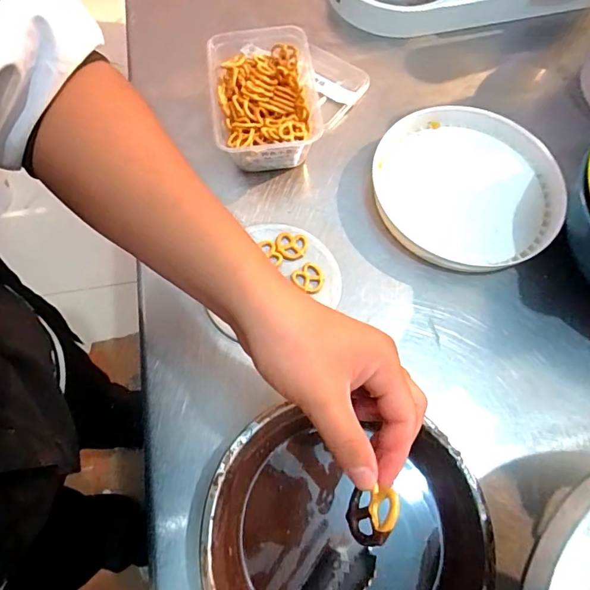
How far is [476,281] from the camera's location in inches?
18.34

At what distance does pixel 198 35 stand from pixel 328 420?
58.7 centimetres

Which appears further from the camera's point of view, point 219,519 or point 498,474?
point 498,474

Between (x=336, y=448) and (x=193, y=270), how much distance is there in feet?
0.40

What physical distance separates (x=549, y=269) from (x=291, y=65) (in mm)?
367

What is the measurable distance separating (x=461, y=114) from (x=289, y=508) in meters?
0.47

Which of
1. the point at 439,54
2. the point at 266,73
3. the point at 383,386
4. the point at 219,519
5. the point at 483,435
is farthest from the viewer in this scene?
the point at 439,54

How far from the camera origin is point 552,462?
396 millimetres

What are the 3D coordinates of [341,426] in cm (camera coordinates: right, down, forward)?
(2.3, 6.6, 22.4)

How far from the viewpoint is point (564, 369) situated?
44.0cm

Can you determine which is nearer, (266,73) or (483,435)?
(483,435)

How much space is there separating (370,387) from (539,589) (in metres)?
0.15

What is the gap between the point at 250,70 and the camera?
0.52 meters

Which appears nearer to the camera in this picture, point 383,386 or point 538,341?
point 383,386

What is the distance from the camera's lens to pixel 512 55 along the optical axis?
0.62m

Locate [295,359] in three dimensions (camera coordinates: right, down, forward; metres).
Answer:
(0.000, 0.032, 0.223)

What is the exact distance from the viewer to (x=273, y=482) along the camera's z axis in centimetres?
37.8

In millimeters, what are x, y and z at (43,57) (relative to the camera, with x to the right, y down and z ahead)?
(-131, -124, 234)

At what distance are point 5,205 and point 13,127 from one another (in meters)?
1.40

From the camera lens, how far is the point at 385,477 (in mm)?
235

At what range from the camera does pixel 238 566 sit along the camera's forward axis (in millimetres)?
330

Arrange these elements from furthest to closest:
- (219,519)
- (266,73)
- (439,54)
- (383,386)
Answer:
(439,54) → (266,73) → (219,519) → (383,386)

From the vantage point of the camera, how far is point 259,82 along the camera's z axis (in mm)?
517
